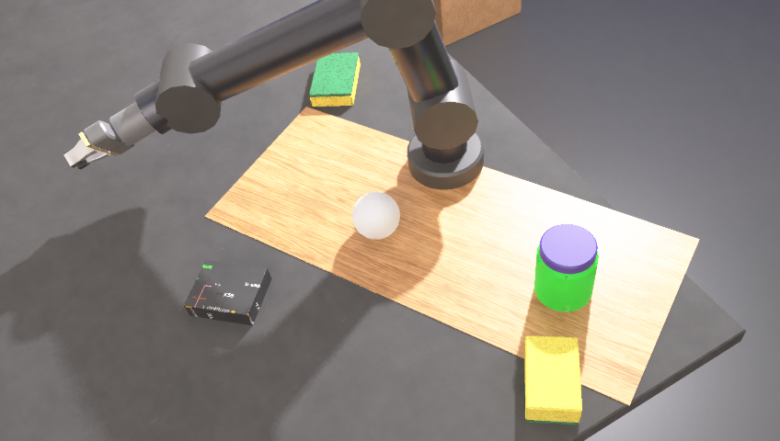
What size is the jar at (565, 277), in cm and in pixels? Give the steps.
True span ≈ 11.1 cm
Opposite edges: (563, 311), (569, 224)
Span in pixels = √((569 - 563)² + (311 - 224)²) = 87 px
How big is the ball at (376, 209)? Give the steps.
True span ≈ 6.4 cm
Opposite edges: (376, 192), (376, 239)
Span in pixels = 239 - 192 = 47 px
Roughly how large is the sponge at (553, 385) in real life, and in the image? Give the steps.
True span ≈ 9.9 cm
Opposite edges: (553, 336), (553, 423)
Span in pixels = 423 - 336 = 87 px
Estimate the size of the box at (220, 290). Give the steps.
True span ≈ 9.7 cm
Opposite edges: (193, 286), (263, 297)
Span in pixels = √((263 - 193)² + (297 - 286)²) = 71 px
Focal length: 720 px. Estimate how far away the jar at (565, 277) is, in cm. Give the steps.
Depth = focal length · true span / span in pixels = 720 · 11.1 / 87 = 91.9 cm
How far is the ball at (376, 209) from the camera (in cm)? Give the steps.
Depth = focal length · true span / span in pixels = 720 · 6.4 / 47 = 98.0 cm
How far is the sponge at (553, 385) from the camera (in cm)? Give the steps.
Depth = focal length · true span / span in pixels = 720 · 9.9 / 87 = 81.9 cm
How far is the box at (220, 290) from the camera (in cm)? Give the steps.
Depth = focal length · true span / span in pixels = 720 · 9.7 / 71 = 98.4 cm
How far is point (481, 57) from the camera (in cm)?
238.6
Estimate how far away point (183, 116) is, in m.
1.01
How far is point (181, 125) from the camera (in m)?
1.02
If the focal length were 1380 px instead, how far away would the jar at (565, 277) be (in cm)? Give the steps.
Depth = focal length · true span / span in pixels = 1380 · 11.1 / 87 = 176.1 cm
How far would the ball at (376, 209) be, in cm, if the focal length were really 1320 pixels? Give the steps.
Depth = focal length · true span / span in pixels = 1320 · 6.4 / 47 = 179.7 cm
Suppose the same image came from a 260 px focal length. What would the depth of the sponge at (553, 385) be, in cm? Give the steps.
Depth = focal length · true span / span in pixels = 260 · 9.9 / 87 = 29.6 cm
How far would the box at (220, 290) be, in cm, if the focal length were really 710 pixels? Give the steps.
Depth = focal length · true span / span in pixels = 710 · 9.7 / 71 = 97.0 cm
